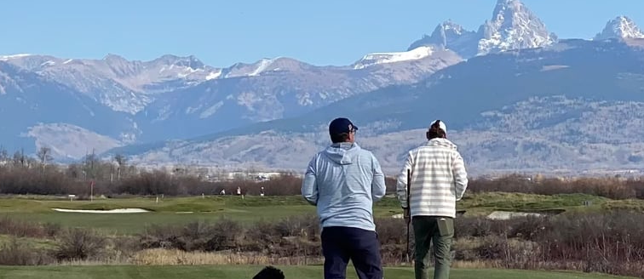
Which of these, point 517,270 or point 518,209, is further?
point 518,209

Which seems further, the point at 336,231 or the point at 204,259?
the point at 204,259

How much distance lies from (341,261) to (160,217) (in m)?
52.9

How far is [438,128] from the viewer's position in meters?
15.8

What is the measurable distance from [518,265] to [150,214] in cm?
4173

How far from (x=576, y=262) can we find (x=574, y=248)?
9624 millimetres

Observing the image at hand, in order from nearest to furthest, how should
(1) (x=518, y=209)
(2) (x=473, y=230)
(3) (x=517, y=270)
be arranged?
1. (3) (x=517, y=270)
2. (2) (x=473, y=230)
3. (1) (x=518, y=209)

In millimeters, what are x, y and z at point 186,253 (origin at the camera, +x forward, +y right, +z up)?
(39332, -3896, -3294)

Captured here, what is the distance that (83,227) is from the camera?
49.4m

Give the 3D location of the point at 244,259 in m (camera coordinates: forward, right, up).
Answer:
(37.87, -2.16, -3.32)

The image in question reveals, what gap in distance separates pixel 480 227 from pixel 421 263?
3564 cm

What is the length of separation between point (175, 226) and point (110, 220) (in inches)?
474

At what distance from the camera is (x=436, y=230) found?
1553 cm

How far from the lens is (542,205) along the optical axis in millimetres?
78777

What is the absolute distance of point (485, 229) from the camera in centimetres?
5047

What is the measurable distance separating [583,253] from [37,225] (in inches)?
834

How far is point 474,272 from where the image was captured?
909 inches

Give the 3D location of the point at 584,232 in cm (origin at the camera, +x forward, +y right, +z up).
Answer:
(4491, 878, -312)

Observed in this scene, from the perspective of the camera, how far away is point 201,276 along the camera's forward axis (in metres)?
21.9

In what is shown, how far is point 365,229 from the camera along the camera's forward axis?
13.3 m

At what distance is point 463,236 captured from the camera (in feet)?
163

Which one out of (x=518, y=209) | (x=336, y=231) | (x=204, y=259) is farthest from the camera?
(x=518, y=209)

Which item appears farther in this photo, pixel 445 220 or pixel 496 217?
pixel 496 217
